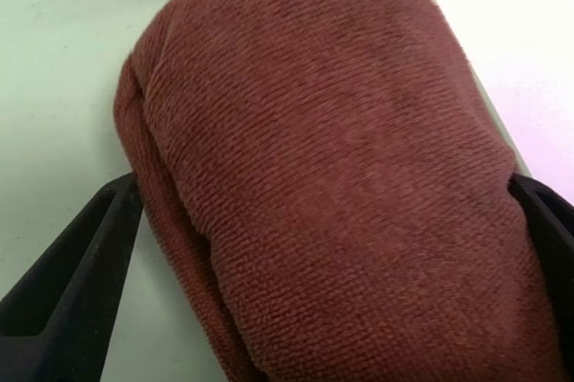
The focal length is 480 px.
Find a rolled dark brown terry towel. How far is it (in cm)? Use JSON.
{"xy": [329, 216], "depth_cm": 8.7}
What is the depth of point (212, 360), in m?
0.13
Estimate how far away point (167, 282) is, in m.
0.14
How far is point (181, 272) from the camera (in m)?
0.11
